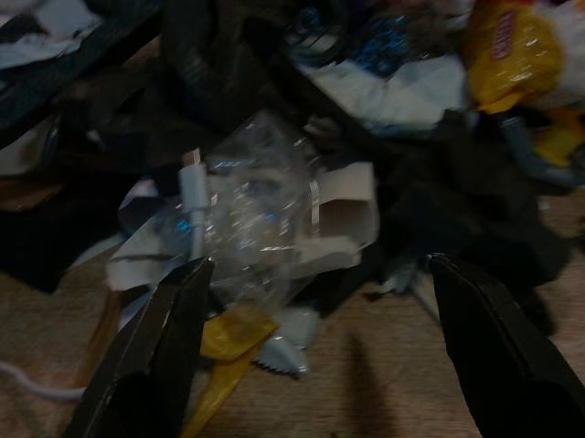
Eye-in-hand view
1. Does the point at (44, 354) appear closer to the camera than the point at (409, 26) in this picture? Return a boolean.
True
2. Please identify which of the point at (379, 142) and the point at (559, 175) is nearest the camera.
point at (379, 142)
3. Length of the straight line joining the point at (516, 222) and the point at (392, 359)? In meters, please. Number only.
0.077
